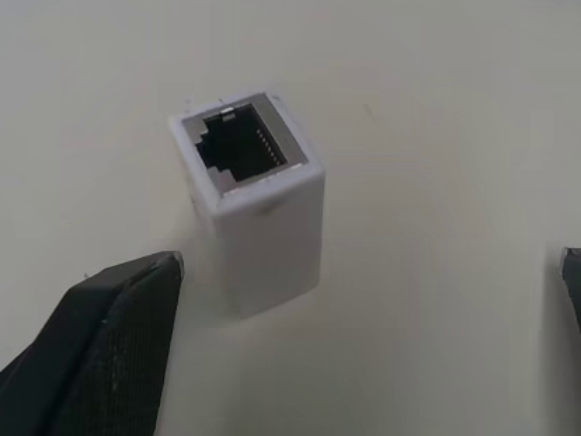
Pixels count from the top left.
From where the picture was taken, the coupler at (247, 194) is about 79mm away.
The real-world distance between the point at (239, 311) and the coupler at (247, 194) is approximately 28mm.
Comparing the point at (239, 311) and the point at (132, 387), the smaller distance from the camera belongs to the point at (132, 387).
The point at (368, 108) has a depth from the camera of 123mm.
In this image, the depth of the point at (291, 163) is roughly 82mm.
